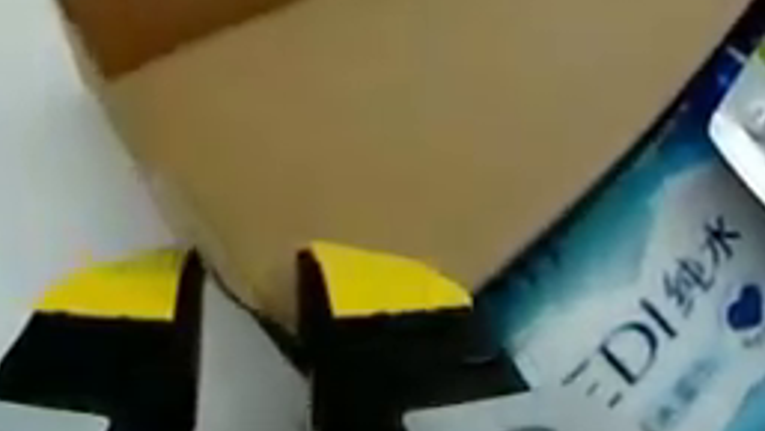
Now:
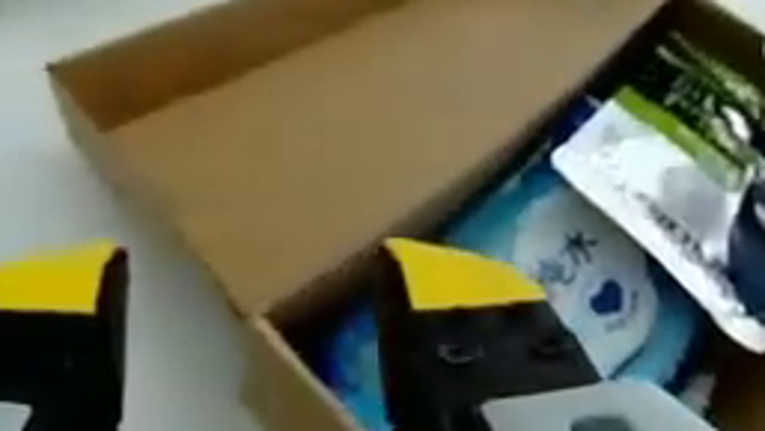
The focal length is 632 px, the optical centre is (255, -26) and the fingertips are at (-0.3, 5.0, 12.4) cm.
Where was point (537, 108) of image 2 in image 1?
[676, 60]
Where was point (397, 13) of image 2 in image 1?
out of view
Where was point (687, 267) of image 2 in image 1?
out of view
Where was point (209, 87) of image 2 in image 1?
[253, 16]
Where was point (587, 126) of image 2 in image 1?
[735, 87]
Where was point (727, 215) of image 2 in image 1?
out of view
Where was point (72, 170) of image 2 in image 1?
[87, 118]
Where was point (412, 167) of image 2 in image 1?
[514, 131]
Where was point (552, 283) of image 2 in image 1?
[690, 288]
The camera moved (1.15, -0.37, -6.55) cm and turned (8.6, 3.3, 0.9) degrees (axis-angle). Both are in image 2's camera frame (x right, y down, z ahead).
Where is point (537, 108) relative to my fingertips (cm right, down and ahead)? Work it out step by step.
Match in image 1: (676, 60)
Lens distortion: too large to triangulate
Depth by eye ~ 21.8 cm
Right of the camera ~ 10.6 cm
Down from the camera ~ 5.1 cm
Offset = (right, down, depth) - fingertips = (10.6, 5.1, 21.8) - (-0.3, 5.0, 12.4) = (10.9, 0.1, 9.4) cm
Between the fingers? no
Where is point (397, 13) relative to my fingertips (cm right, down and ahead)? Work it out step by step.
Match in image 1: out of view, so can't triangulate
Depth by eye ~ 36.7 cm
Right of the camera ~ 8.4 cm
Down from the camera ~ 2.3 cm
Offset = (right, down, depth) - fingertips = (8.4, 2.3, 36.7) - (-0.3, 5.0, 12.4) = (8.7, -2.7, 24.3) cm
Between the fingers? no
